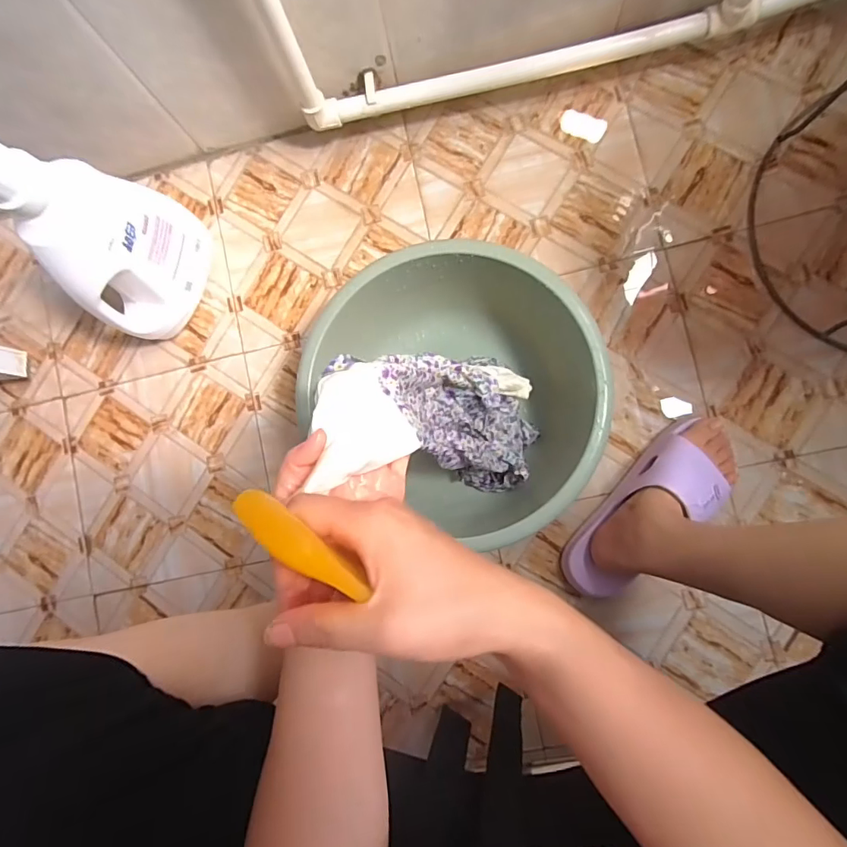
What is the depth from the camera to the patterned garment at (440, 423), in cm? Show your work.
Opposite edges: (310, 430), (536, 430)
Actual span across the line of sight ≈ 22.6 cm
Apparent span = 536 - 310 = 226 px
Focal length ≈ 470 px
Distance from the camera = focal length · actual span / apparent span = 470 · 22.6 / 226 = 47.0 cm
